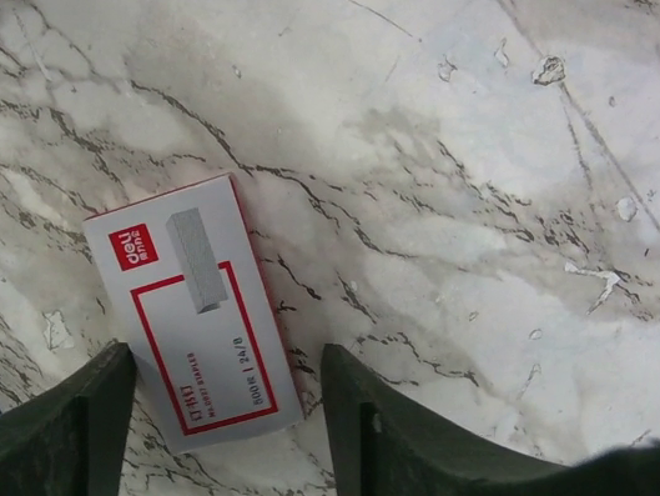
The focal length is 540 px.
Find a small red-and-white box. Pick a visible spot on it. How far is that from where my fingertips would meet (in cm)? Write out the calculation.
Where the fingertips would meet: pixel (231, 354), depth ≈ 14.9 cm
Small red-and-white box: pixel (167, 244), depth ≈ 13.4 cm
Ahead = object depth − fingertip depth = 13.4 − 14.9 = -1.5 cm
Right of the fingertips ≈ -1.5 cm
Down from the fingertips ≈ -2.9 cm
Total distance = √(ahead² + right² + down²) = √((-1.5)² + (-1.5)² + (-2.9)²) = 3.6 cm
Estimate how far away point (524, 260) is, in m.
0.144
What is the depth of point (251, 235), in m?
0.144
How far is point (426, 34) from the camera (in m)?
0.130
